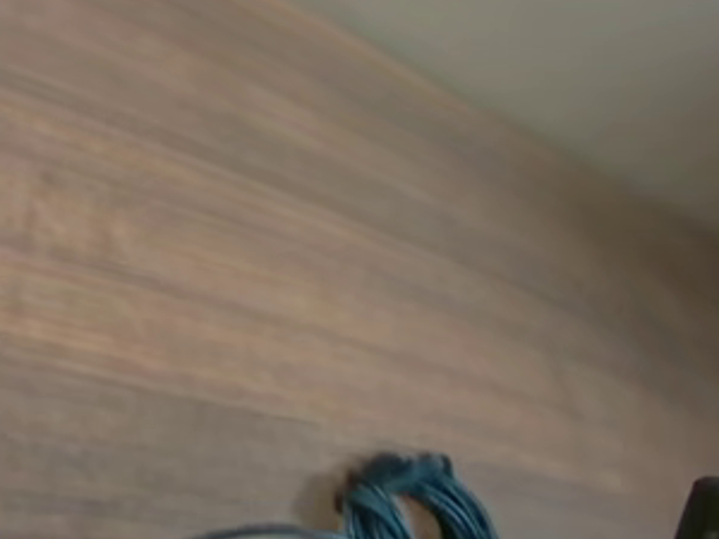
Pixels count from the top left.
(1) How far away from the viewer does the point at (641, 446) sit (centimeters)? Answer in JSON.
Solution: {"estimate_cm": 57.3}
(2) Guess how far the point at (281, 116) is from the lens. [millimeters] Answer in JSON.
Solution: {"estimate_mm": 510}
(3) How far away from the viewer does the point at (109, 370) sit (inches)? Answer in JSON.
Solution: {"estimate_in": 12.5}
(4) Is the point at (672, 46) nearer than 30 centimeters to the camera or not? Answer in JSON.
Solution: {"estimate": false}
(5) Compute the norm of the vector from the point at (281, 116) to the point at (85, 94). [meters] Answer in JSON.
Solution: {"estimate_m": 0.145}
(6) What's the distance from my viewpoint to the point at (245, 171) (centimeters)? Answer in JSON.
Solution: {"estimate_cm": 45.1}
